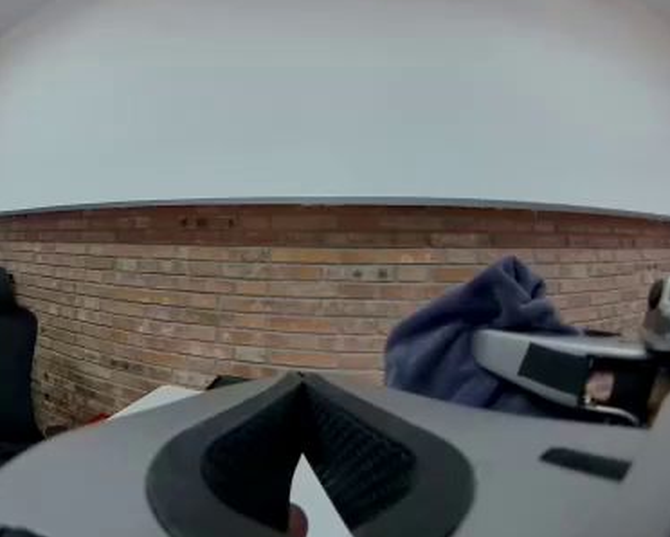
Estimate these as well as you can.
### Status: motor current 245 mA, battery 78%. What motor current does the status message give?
The motor current is 245 mA.

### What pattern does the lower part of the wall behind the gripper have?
It has a pattern of rows of bricks with lighter mortar lines between them.

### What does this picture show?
A gripper's view of a room, with a bluish-purple cloth held by a white and black device on the right.

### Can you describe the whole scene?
The camera looks out over a grey and black gripper toward a wall that is brick below and plain and pale above. On the right, a white and black device is against a bunched bluish-purple cloth. Part of a black chair is visible at the left edge.

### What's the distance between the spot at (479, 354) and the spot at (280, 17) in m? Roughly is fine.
approx. 1.25m

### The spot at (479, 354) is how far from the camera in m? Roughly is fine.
approx. 0.16m

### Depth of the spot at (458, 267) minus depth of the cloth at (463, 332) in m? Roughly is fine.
approx. 0.77m

